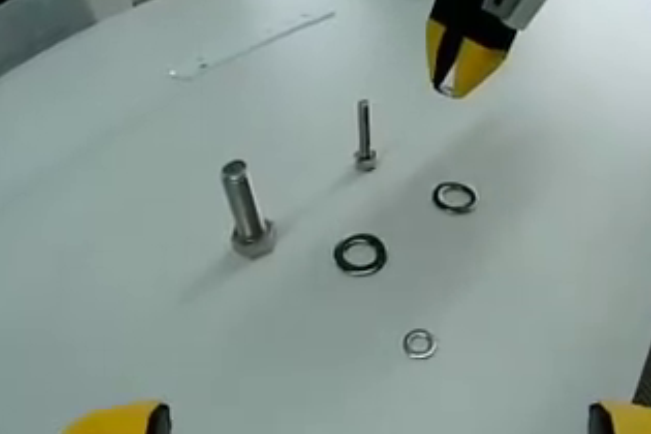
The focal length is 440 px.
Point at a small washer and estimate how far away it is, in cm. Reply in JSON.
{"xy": [373, 263], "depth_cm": 28.2}
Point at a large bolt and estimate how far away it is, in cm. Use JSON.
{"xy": [253, 232], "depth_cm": 28.3}
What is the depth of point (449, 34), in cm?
27.7
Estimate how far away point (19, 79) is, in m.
0.63
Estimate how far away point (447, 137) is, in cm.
38.8
